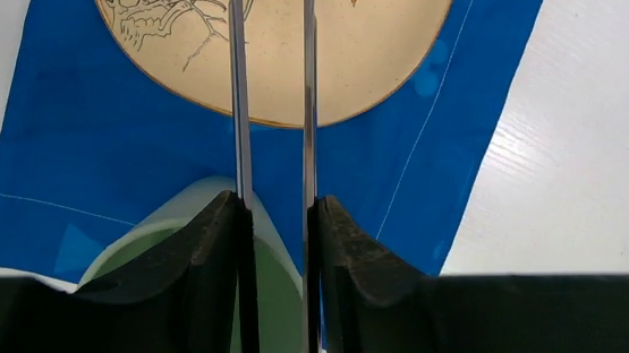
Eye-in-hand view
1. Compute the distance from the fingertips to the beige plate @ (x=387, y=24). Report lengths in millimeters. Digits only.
153
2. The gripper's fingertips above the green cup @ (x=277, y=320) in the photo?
yes
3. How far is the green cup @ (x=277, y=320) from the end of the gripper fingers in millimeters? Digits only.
49
